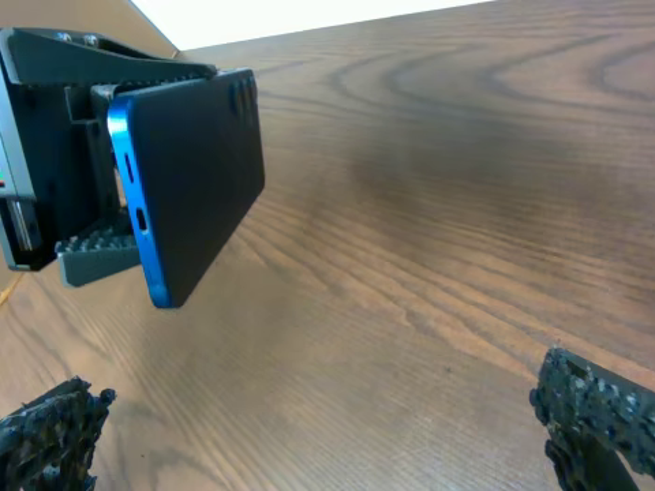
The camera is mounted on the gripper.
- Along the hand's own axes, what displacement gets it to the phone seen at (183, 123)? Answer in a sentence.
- Shift 43 mm to the left, 44 mm up and 93 mm forward.
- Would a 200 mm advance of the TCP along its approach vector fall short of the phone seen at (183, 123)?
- No.
